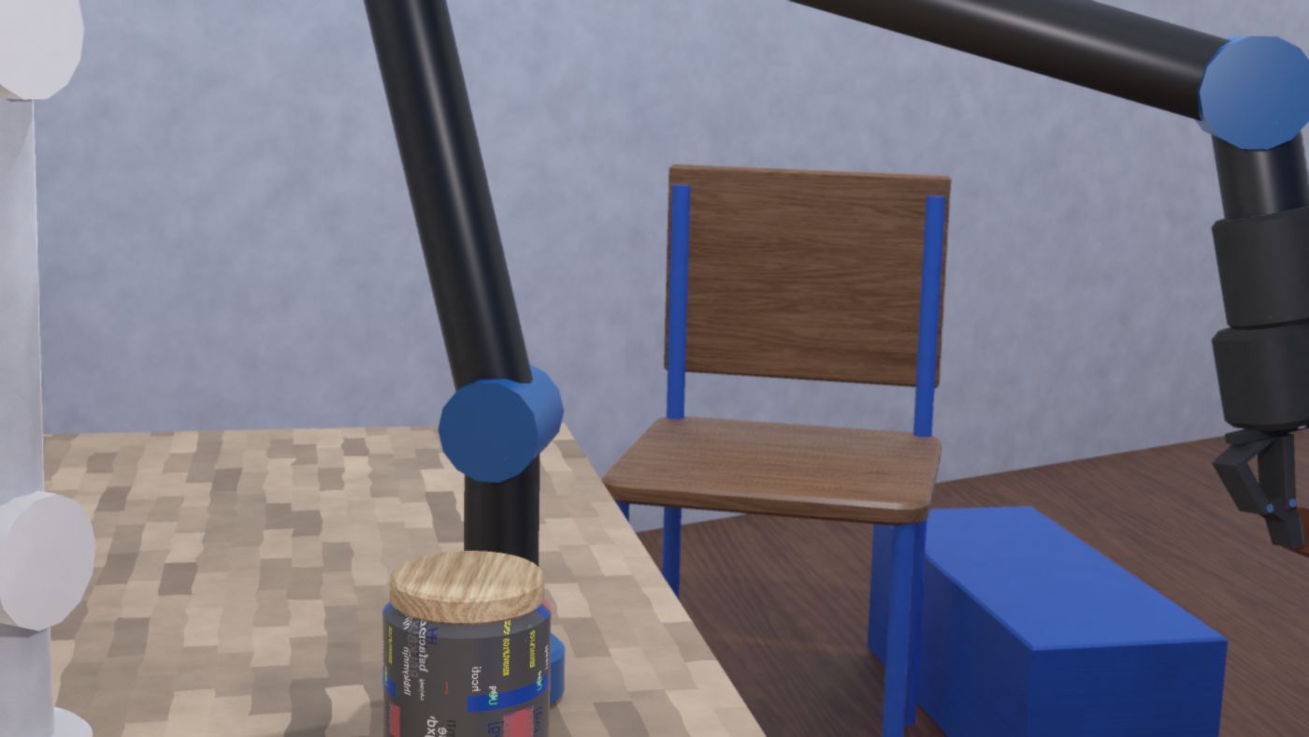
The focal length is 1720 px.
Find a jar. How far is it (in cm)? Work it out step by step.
Pixel: (467, 647)
Edges: (382, 643), (550, 643)
Size in pixels = 550 - 382 = 168 px
Actual size ~ 8.6 cm
Depth = focal length * actual size / size in pixels = 1720 * 8.6 / 168 = 88.0 cm
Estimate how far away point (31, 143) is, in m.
0.89
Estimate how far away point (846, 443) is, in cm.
252.4
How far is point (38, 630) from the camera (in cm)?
92.4
